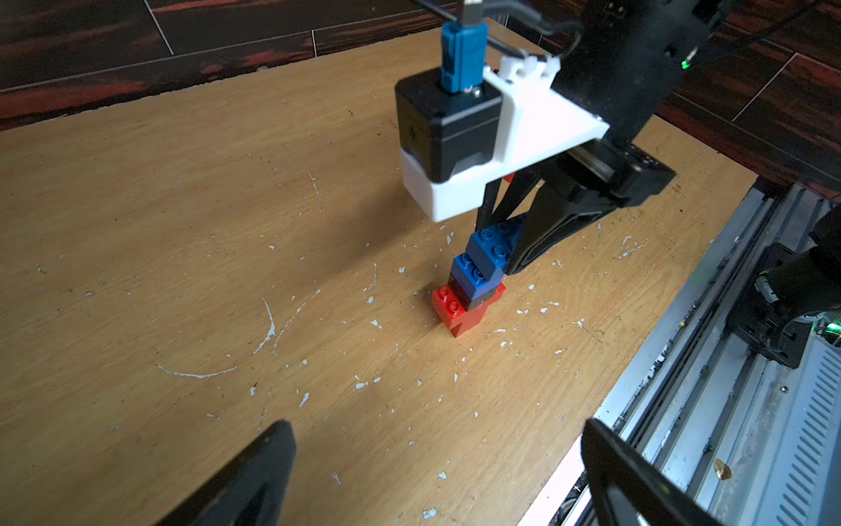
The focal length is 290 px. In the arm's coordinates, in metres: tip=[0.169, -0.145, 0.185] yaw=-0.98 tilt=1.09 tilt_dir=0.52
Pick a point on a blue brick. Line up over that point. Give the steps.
Blue brick: at (465, 272)
Spot straight below the gripper: (402, 465)
Offset right in the image ≈ 0.040 m
Offset up in the image ≈ 0.115 m
Image right, in the arm's axes = (cos(yaw), sin(yaw)) = (cos(-0.98), sin(-0.98)) = (0.557, -0.830)
Image up, in the arm's axes = (-sin(yaw), cos(yaw)) = (0.830, 0.557)
Move = offset right × image right + offset up × image up = 0.040 × (0.557, -0.830) + 0.115 × (0.830, 0.557) = (0.118, 0.031) m
Goal = tip + move = (0.169, -0.145) + (0.118, 0.031) = (0.287, -0.114) m
Length of the move = √(0.118² + 0.031²) = 0.122 m
Already lined up (within 0.02 m)? 0.122 ≥ 0.02, so no
